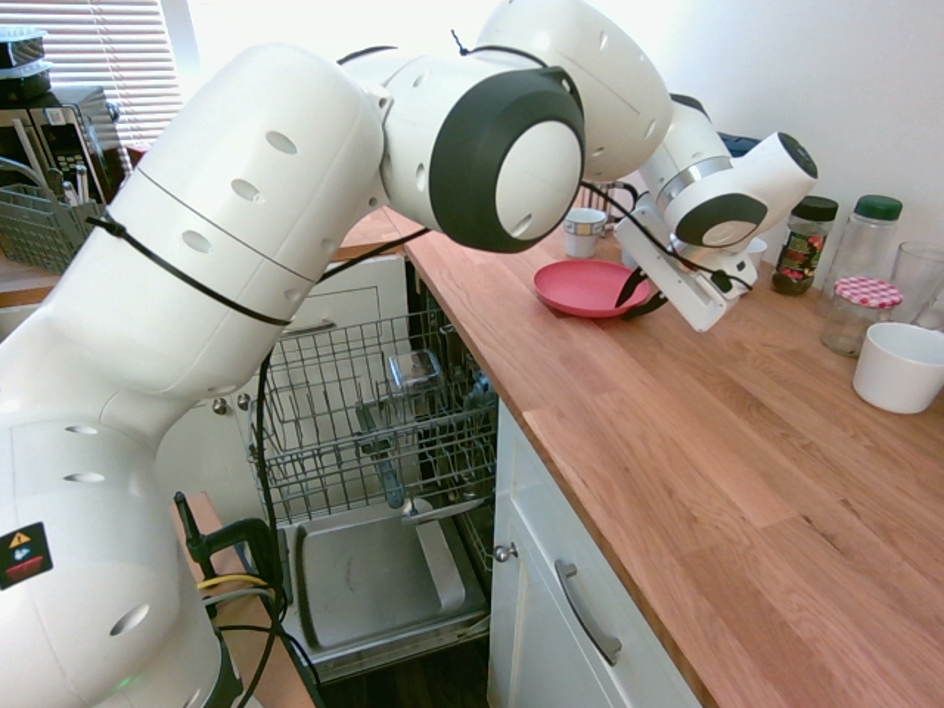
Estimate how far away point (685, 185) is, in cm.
62.3
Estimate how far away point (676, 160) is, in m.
0.633
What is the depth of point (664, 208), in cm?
65.1
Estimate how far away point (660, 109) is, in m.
0.431
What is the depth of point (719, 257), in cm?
72.7
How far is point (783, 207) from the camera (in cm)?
65.7
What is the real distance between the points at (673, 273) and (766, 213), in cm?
17.0
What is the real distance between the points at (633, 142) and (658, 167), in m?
0.234
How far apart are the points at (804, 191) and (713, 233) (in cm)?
11.7
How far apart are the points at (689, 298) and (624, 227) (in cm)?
13.7
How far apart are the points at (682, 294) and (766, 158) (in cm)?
22.2
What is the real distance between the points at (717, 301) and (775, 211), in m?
0.138
